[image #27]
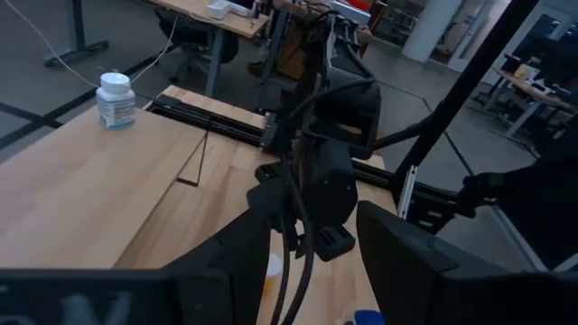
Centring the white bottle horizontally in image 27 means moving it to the right.
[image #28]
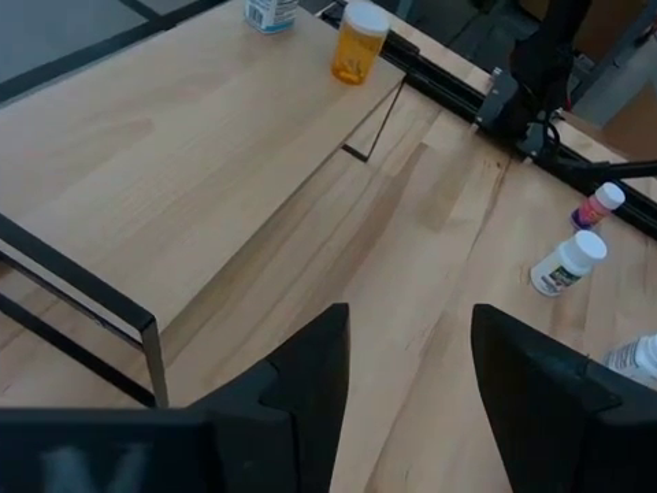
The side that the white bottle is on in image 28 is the right.
